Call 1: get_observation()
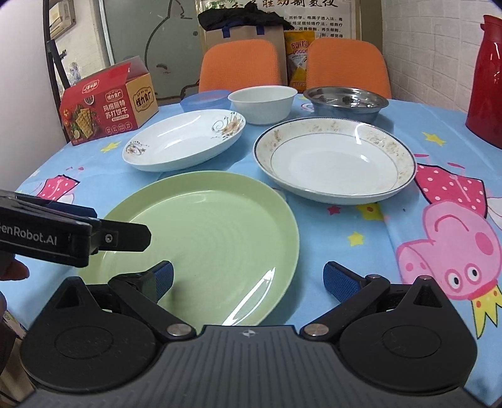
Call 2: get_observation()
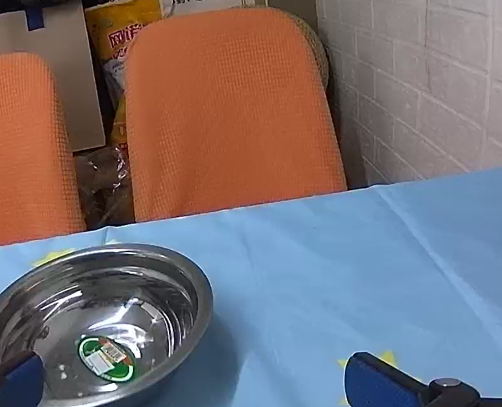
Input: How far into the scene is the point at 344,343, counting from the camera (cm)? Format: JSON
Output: {"value_cm": 27.2}
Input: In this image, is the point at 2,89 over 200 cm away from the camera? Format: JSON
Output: {"value": false}
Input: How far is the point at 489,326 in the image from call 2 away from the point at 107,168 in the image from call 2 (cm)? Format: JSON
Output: {"value_cm": 94.6}
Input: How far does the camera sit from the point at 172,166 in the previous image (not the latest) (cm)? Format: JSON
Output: {"value_cm": 24.6}
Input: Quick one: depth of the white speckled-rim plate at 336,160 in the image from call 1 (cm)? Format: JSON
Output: {"value_cm": 25.4}
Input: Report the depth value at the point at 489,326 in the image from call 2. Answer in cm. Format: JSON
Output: {"value_cm": 27.0}
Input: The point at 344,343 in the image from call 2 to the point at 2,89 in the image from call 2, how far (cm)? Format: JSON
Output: {"value_cm": 73.8}
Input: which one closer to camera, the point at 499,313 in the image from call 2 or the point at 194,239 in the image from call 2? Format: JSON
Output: {"value": "point at 499,313 in the image from call 2"}
